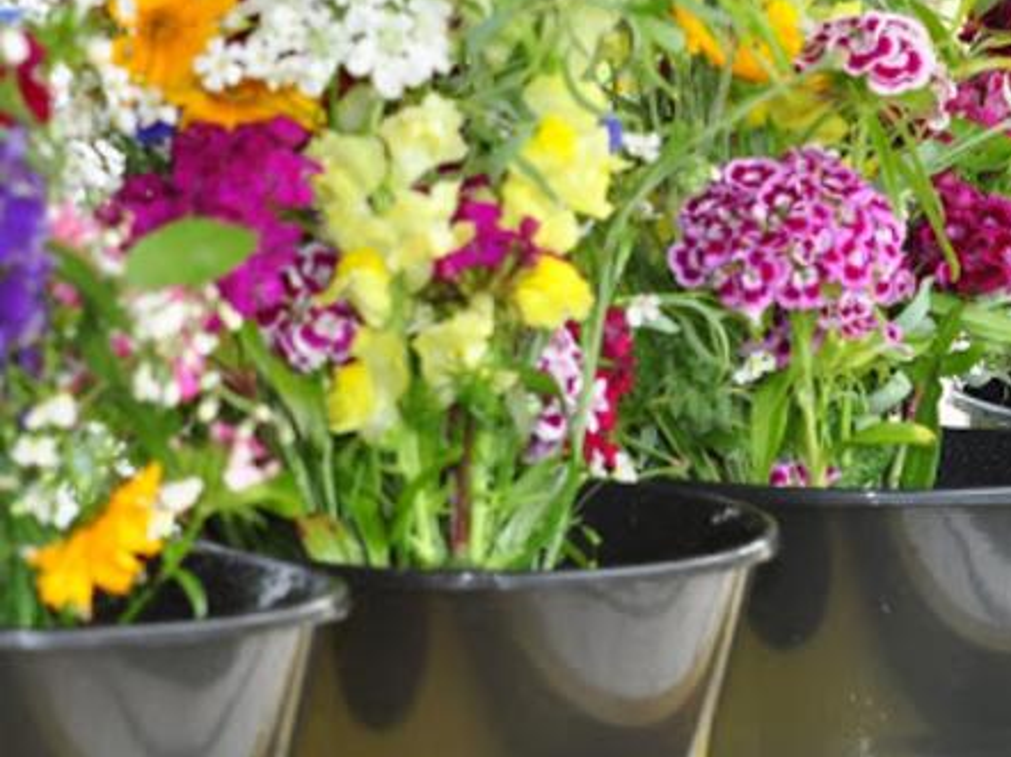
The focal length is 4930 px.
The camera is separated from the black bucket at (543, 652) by 2.093 meters.
